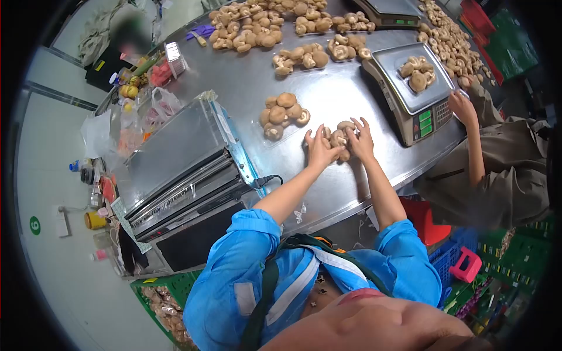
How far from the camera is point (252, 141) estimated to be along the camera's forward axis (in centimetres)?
58.6

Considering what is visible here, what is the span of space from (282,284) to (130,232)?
2.760ft

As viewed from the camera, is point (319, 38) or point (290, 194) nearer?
point (290, 194)

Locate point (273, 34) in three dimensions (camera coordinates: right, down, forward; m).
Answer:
(-0.052, -0.531, 0.559)

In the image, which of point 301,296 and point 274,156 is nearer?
point 301,296

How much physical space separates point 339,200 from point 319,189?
0.075 metres

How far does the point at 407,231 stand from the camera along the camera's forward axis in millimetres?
305

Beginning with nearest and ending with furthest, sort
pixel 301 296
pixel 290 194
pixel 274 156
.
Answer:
pixel 301 296, pixel 290 194, pixel 274 156

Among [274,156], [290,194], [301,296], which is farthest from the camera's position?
[274,156]

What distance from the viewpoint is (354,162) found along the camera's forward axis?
0.566 m

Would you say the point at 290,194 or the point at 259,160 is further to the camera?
the point at 259,160

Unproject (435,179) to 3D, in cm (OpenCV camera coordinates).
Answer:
(56.8, 3.6, 51.7)

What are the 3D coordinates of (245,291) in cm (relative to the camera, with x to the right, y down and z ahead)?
(-4.9, 14.5, 17.5)

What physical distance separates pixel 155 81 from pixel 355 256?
0.952 meters

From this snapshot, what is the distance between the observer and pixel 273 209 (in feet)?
1.227

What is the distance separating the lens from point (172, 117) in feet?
1.434

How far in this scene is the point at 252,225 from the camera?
1.029 feet

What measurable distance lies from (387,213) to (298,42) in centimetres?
69.0

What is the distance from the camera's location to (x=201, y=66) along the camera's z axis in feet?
2.065

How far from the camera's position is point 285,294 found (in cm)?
17.3

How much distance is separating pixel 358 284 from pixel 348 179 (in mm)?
405

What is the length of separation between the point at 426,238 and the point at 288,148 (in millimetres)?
1138

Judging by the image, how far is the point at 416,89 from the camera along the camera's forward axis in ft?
1.380
